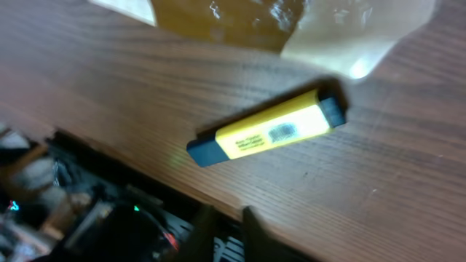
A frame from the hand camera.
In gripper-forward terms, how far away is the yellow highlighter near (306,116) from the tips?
2.1 in.
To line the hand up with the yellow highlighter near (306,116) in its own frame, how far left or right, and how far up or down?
1.7 in right, 0.9 in up.
